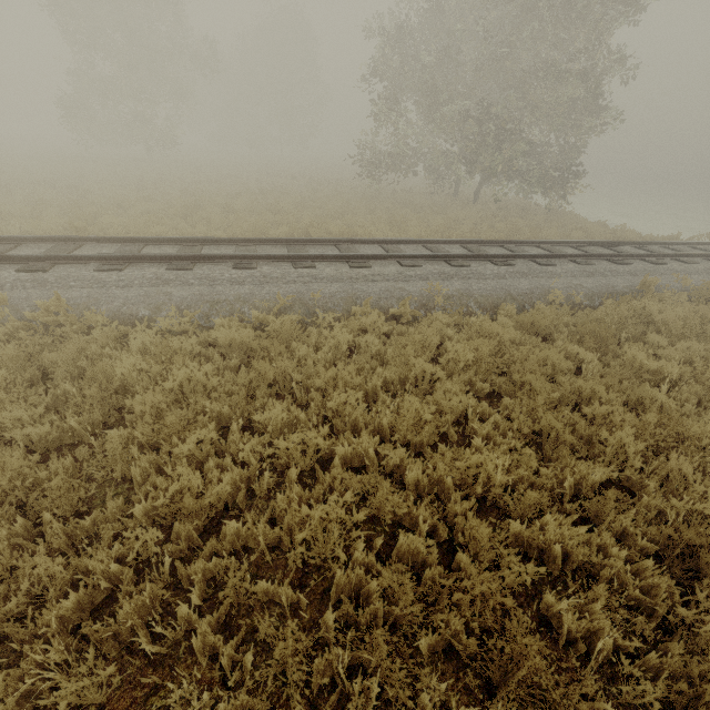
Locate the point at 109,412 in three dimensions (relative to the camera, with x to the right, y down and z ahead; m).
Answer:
(-3.42, 0.80, 4.94)

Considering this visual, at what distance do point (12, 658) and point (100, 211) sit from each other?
14799 mm

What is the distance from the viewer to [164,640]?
2.81 meters

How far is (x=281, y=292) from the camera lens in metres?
7.60

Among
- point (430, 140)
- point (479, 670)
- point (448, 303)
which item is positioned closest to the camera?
point (479, 670)

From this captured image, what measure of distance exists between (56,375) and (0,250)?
5.39 m

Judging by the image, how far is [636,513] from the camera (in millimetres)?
4004

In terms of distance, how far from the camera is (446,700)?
2.62 meters

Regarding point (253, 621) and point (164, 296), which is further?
point (164, 296)

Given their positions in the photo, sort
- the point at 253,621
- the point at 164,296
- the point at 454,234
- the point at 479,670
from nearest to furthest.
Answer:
1. the point at 479,670
2. the point at 253,621
3. the point at 164,296
4. the point at 454,234

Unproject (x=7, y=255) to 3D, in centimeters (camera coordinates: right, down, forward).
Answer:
(-718, -205, 733)

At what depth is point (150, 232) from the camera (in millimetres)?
11172

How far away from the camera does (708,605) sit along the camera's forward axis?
3113 mm

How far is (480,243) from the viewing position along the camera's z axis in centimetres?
1152

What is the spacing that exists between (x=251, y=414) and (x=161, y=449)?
1.13 m

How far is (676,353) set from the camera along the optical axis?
680 centimetres

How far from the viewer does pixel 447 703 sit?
2.60 metres

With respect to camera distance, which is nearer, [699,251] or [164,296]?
[164,296]

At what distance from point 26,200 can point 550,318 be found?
19.6 m

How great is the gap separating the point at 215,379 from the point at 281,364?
36.8 inches

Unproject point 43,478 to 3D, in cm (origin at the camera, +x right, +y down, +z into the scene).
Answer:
(-320, 127, 365)

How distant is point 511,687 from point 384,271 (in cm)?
776

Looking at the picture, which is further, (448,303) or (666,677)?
(448,303)
